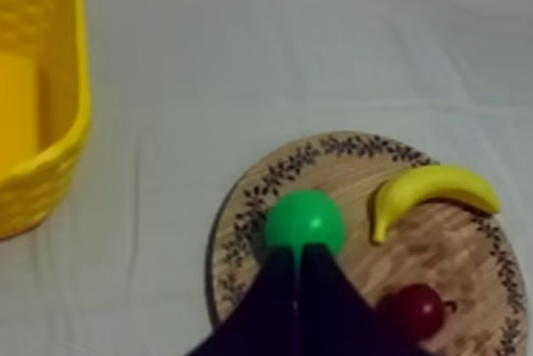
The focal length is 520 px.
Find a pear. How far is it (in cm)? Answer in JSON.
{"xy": [304, 222], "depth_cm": 41.0}
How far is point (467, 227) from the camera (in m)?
0.534
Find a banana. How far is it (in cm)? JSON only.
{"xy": [431, 191], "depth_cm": 51.0}
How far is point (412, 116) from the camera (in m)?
0.624
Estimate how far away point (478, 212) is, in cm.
54.8
